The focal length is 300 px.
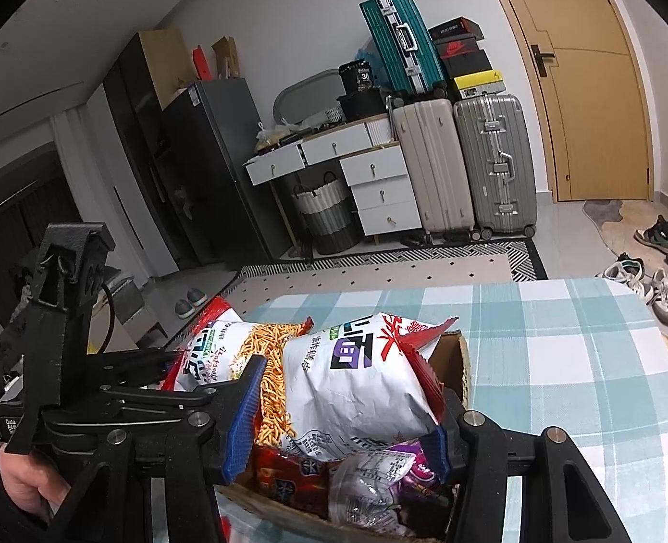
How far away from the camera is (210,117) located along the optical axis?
163.0 centimetres

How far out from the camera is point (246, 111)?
74.20 inches

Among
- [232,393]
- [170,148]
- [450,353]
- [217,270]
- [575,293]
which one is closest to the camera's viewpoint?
[232,393]

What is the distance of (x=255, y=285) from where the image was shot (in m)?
1.879

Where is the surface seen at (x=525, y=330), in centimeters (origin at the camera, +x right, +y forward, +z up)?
(23.2, 29.8, -6.8)

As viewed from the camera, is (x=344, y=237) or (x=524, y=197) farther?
(x=344, y=237)

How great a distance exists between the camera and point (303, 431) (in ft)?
0.297

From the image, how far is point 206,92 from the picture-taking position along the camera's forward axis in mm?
1574

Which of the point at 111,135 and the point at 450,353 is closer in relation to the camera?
the point at 450,353

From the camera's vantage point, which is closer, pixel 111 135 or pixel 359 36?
pixel 359 36

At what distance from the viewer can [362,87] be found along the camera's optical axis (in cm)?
131.9

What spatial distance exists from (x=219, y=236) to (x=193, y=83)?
1204 mm

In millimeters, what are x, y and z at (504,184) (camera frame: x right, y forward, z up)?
(823, 1216, 435)

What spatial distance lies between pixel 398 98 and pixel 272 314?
4.264ft

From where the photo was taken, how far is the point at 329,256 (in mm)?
1903

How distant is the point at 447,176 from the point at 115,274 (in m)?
1.957

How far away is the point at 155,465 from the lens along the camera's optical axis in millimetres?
55

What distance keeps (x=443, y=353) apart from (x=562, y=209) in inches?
74.31

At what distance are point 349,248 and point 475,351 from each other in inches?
63.05

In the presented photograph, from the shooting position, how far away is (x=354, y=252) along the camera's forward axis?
180.3 cm

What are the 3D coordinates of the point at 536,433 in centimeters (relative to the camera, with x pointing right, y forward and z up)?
(18.2, 18.8, -14.2)

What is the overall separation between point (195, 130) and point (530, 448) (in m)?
2.193

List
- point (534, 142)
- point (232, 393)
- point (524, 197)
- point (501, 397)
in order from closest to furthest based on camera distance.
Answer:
point (232, 393) < point (501, 397) < point (524, 197) < point (534, 142)
